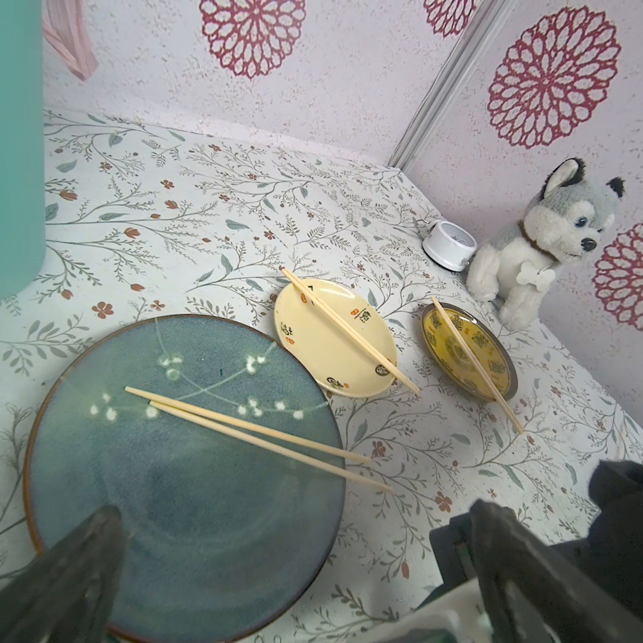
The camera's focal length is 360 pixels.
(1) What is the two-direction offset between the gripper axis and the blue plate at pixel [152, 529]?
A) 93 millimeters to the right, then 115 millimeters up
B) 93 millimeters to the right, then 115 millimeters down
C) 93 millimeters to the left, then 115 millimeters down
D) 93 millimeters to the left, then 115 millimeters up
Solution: C
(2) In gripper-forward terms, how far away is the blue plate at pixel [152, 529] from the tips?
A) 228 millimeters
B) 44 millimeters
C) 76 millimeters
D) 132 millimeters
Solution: C
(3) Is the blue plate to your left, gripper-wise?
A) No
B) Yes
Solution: B
